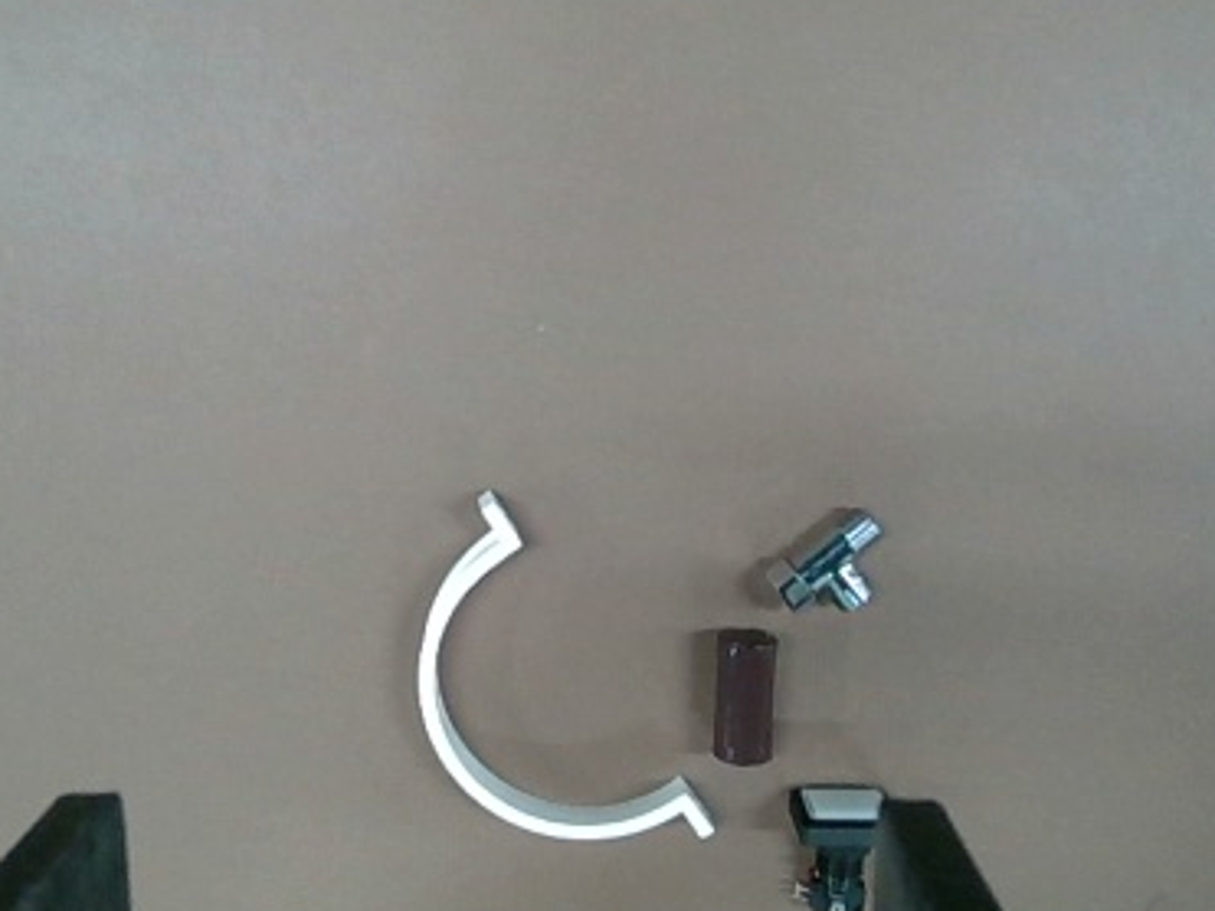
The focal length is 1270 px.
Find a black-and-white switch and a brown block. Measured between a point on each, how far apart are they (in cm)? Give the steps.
Black-and-white switch: at (833, 830), depth ≈ 61.9 cm
Brown block: at (741, 696), depth ≈ 61.2 cm
Gap in the image plane ≈ 8.2 cm
Depth gap = 61.9 − 61.2 = 0.7 cm
Total distance = √(gap in the image plane² + depth gap²) = √(8.2² + 0.7²) = 8.2 cm
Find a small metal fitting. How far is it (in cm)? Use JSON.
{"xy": [833, 562], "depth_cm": 61.5}
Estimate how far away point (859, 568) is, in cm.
63.4
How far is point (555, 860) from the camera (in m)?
0.64
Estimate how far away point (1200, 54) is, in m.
0.62
